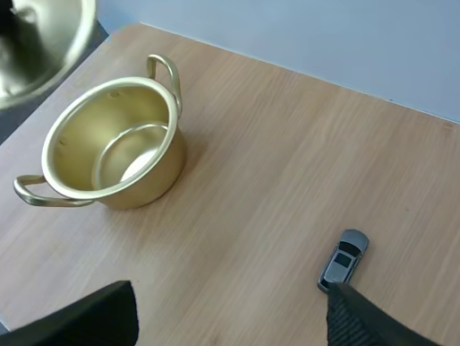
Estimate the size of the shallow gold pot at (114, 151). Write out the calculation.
Real span ≈ 17.8 cm
Edge pixels: (25, 201), (181, 110)
Span in pixels = √((181 − 25)² + (201 − 110)²) = 181 px
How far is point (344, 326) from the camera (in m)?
0.098
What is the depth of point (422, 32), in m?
0.310
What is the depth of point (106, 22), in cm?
65.6
